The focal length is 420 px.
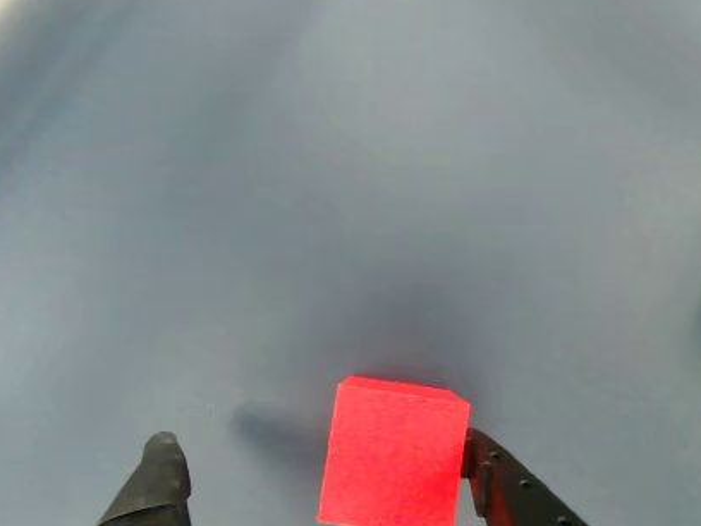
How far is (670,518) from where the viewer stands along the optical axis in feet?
0.455

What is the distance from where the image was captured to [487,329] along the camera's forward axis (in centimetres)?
15.1

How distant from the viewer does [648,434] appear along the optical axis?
0.143 m

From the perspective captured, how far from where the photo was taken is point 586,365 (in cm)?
14.8

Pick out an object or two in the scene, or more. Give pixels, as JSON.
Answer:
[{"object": "red cube", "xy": [392, 456]}]

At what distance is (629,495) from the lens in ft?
0.459

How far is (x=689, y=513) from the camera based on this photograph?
0.139m

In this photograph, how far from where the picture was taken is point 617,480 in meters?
0.141
